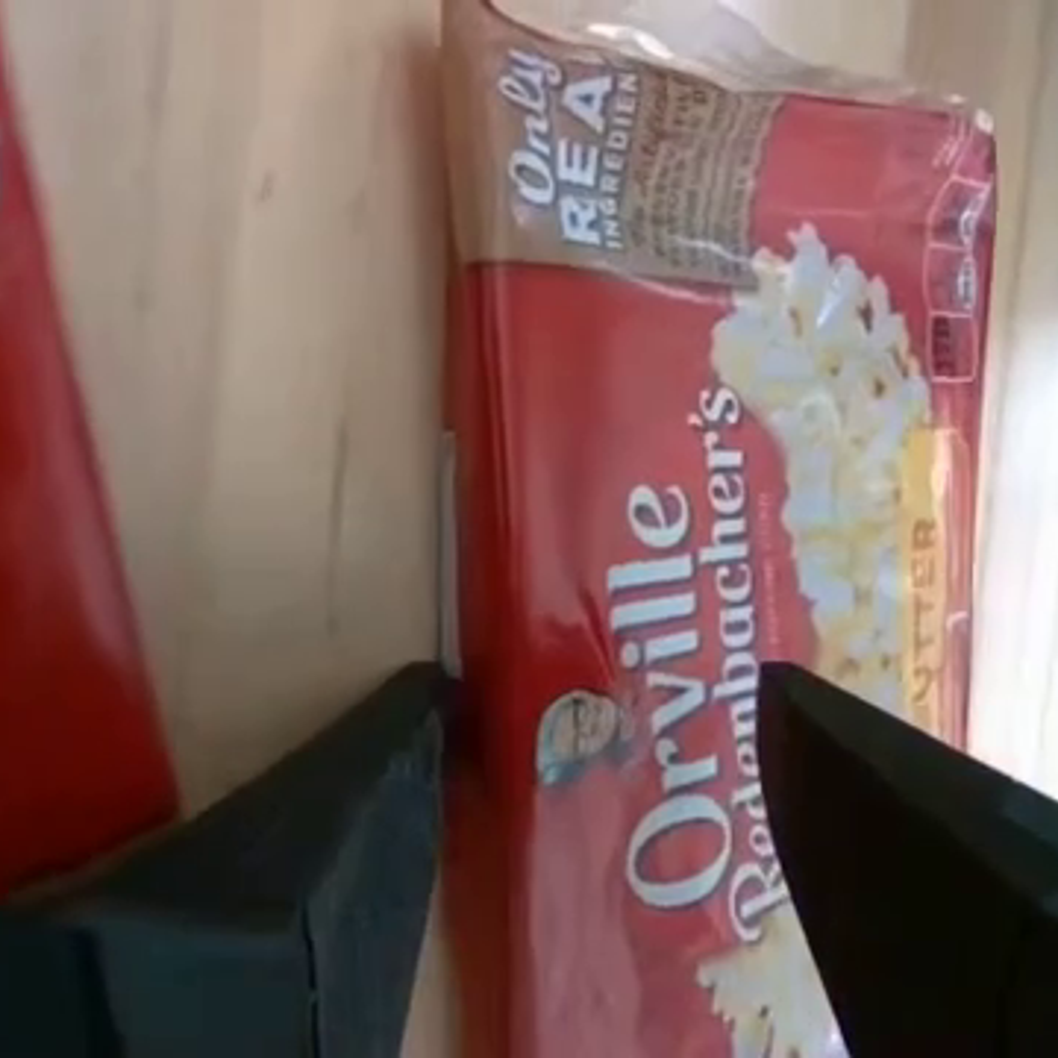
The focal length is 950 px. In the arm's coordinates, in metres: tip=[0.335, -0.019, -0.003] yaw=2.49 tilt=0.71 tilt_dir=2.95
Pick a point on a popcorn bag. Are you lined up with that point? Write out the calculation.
Popcorn bag: at (724, 207)
Spot straight below the gripper: (613, 696)
Offset right in the image: about 0.013 m
Offset up in the image: about 0.056 m
Image right, in the arm's axes = (cos(yaw), sin(yaw)) = (cos(2.49), sin(2.49)) = (-0.795, 0.606)
Image up, in the arm's axes = (-sin(yaw), cos(yaw)) = (-0.606, -0.795)
Move = offset right * image right + offset up * image up = 0.013 * (-0.795, 0.606) + 0.056 * (-0.606, -0.795) = (-0.044, -0.037) m
New position = tip + move = (0.335, -0.019) + (-0.044, -0.037) = (0.291, -0.056) m
Length of the move = sqrt((-0.044)^2 + (-0.037)^2) = 0.057 m
Lined up (within 0.02 m)? 0.057 >= 0.02, so no
